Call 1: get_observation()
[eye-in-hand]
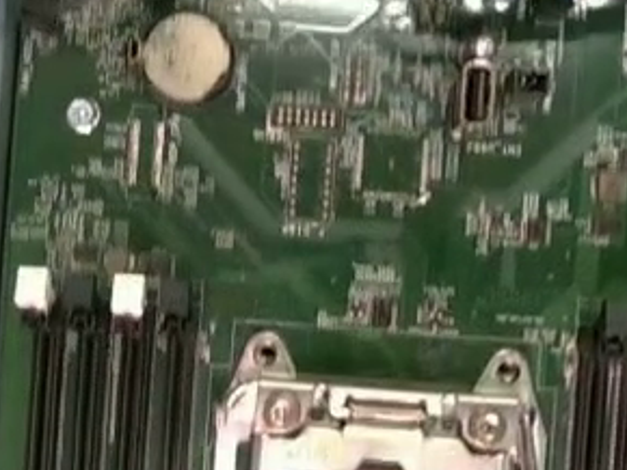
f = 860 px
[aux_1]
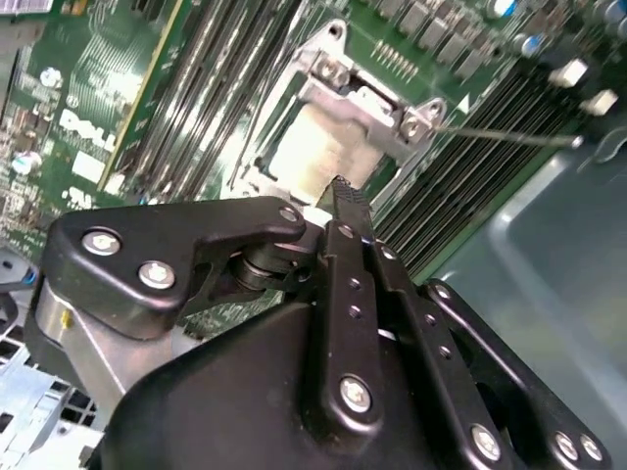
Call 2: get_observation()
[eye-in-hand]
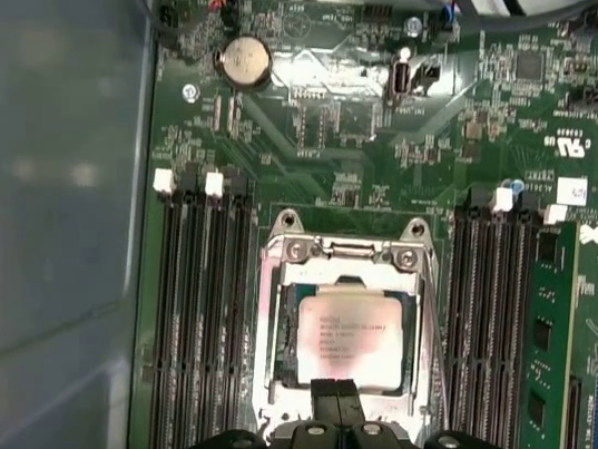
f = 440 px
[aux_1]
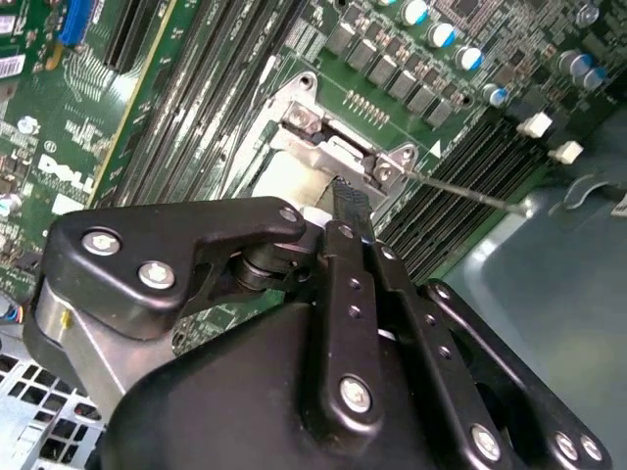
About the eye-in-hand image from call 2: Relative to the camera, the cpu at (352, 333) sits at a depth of 7.2 inches.
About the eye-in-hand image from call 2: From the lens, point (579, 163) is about 7.4 inches away.
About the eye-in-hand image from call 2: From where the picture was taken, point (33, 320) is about 4.9 inches away.
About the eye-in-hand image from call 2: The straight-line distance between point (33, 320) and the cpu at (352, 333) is 4.5 inches.
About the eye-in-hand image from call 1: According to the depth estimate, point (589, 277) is 7.8 inches from the camera.
